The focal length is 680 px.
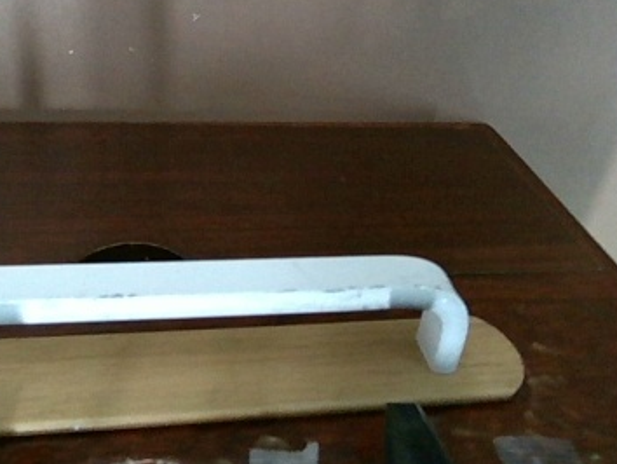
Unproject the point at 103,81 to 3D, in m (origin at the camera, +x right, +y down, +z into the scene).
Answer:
(-0.088, -0.064, 0.278)

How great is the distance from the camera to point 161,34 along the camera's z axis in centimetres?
27.1

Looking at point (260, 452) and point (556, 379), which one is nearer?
point (260, 452)

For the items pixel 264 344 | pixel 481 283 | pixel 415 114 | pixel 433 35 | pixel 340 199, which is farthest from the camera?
pixel 415 114

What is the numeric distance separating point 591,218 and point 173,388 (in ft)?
0.986

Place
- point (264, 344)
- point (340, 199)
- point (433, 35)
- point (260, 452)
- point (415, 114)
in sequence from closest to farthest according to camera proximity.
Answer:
point (260, 452)
point (264, 344)
point (340, 199)
point (433, 35)
point (415, 114)

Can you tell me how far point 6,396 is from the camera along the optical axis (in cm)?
15.7

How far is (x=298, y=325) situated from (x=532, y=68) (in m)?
0.201

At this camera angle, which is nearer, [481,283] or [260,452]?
[260,452]

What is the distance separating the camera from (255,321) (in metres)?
0.194

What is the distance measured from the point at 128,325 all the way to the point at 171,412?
33 millimetres

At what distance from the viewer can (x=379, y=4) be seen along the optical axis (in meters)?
0.287

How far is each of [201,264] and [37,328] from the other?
51mm

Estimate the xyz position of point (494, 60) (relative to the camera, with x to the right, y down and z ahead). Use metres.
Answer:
(0.085, -0.080, 0.317)

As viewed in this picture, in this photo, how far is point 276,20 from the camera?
0.280 metres

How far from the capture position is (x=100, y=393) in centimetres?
16.2

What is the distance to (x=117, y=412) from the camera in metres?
0.159

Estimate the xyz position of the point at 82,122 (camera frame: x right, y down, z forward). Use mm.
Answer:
(-98, -47, 282)

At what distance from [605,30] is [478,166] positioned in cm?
9.5

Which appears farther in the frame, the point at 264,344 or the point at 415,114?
the point at 415,114

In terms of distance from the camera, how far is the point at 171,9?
0.873 feet

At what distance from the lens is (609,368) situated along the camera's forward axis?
0.203 metres

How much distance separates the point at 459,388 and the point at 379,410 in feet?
0.074
